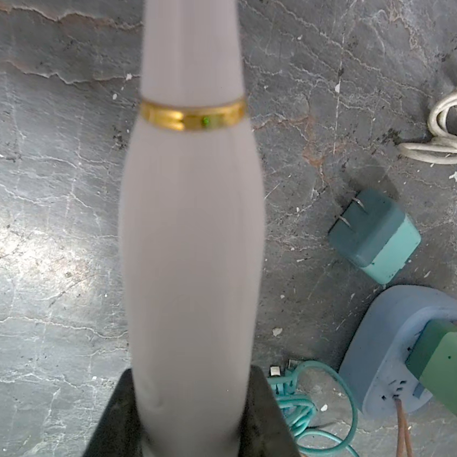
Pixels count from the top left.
Would a ruler show the teal charger as wider than 20 millimeters?
yes
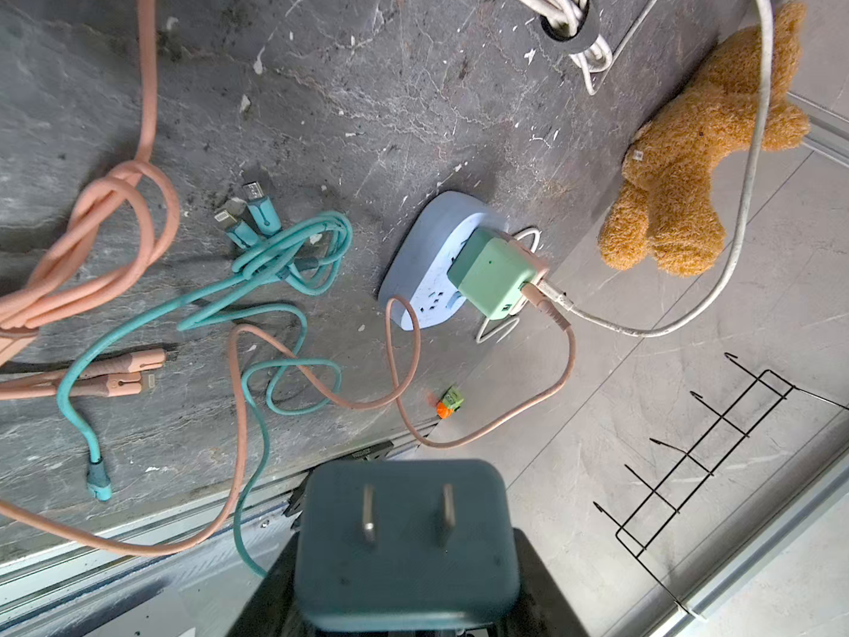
Would a ruler show the green adapter as wider than 88 millimeters?
no
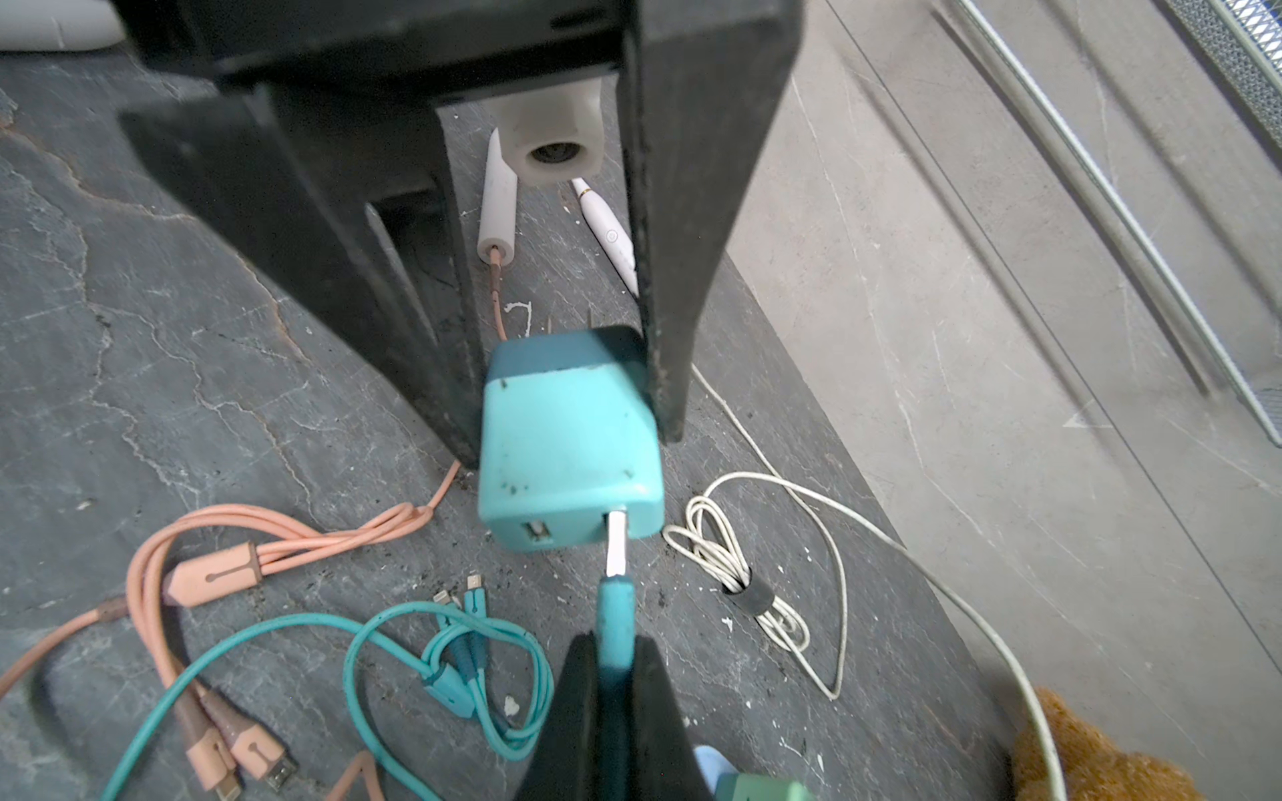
Would a ruler show the teal adapter as wider than 50 millimeters?
no
